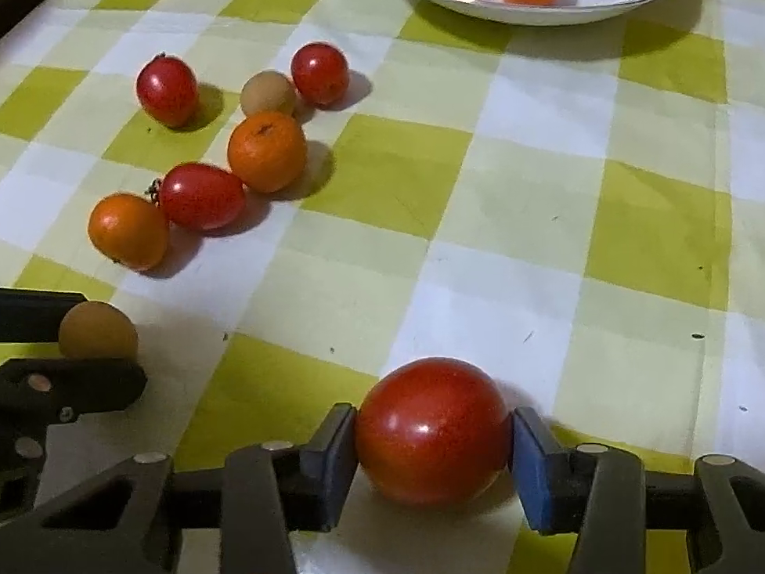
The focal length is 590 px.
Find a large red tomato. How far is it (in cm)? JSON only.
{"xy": [431, 427], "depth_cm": 12.4}
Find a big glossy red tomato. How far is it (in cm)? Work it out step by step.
Location: (200, 197)
Edges: (185, 228), (211, 164)
Apparent size = √((211 − 185)² + (228 − 164)²) = 69 px
Real size ≈ 2.6 cm
Depth = focal length × real size ÷ apparent size = 590 × 2.6 ÷ 69 = 22.2 cm
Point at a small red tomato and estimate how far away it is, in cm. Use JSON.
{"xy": [318, 66], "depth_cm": 23.9}
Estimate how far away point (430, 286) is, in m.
0.21
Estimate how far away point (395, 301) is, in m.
0.20
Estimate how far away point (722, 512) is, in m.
0.07
